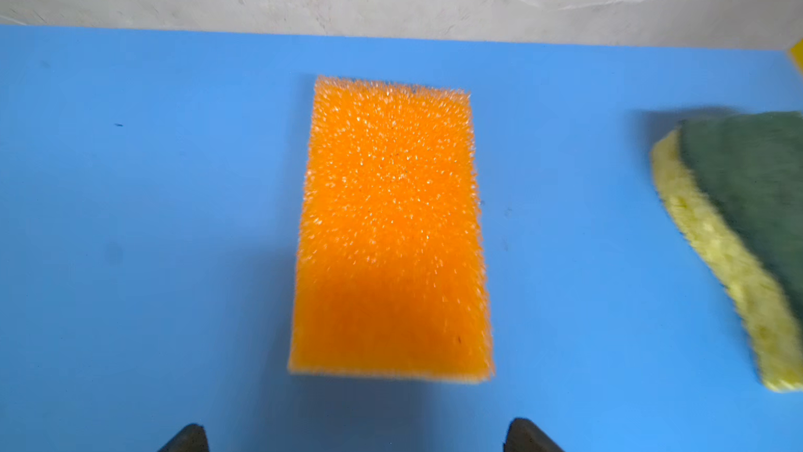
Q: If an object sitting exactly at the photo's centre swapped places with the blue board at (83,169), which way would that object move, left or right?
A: Left
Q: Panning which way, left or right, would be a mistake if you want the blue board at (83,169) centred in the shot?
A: Right
